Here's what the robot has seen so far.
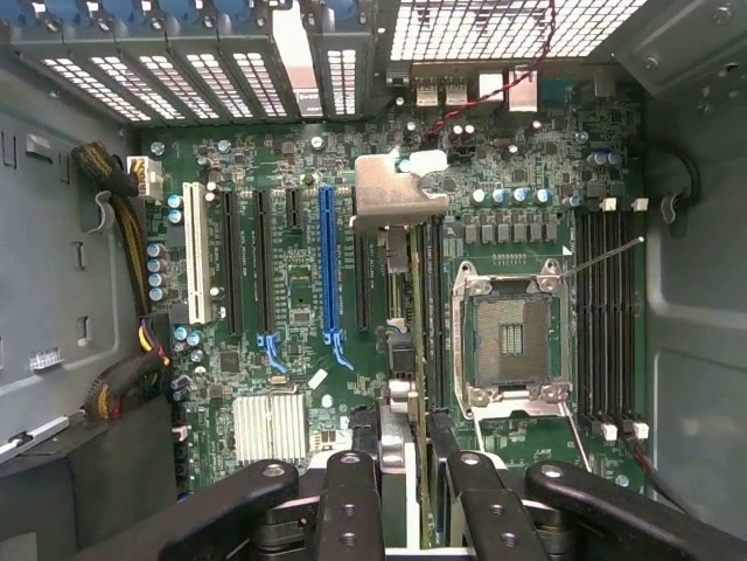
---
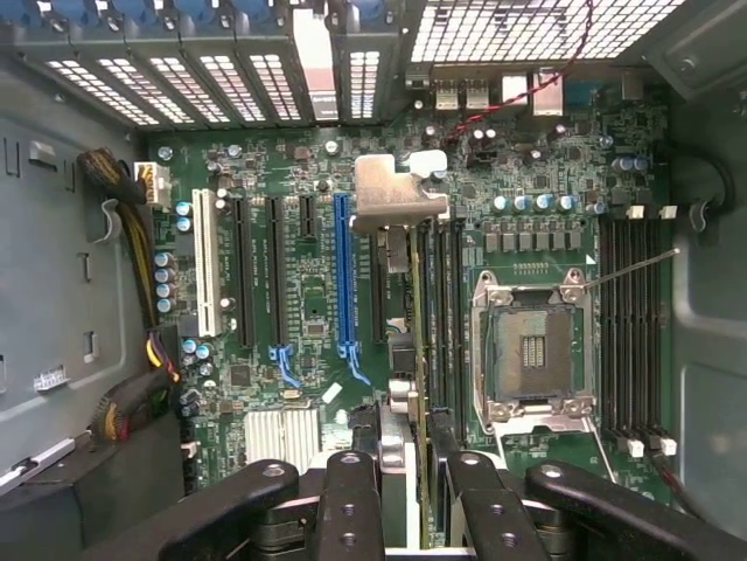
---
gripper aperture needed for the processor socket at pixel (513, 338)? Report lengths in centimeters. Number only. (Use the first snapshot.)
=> 7.8
